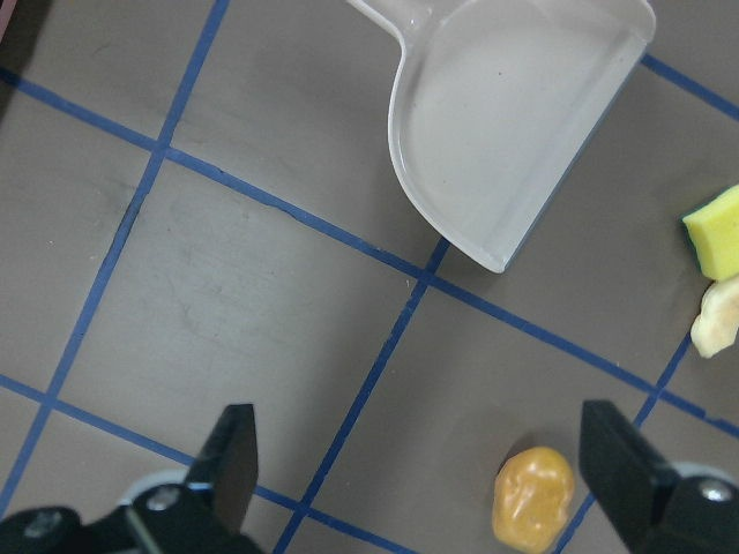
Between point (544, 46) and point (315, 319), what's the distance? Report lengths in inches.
11.4 in
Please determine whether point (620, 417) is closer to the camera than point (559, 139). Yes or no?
yes
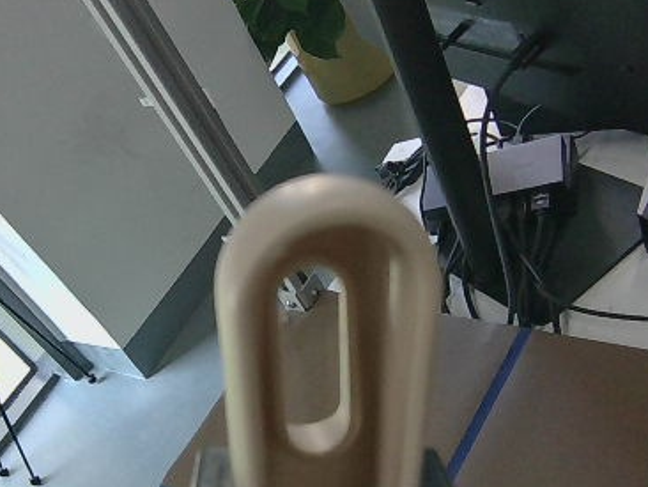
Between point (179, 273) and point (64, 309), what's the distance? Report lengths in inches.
11.7 in
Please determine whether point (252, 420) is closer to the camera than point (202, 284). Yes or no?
yes
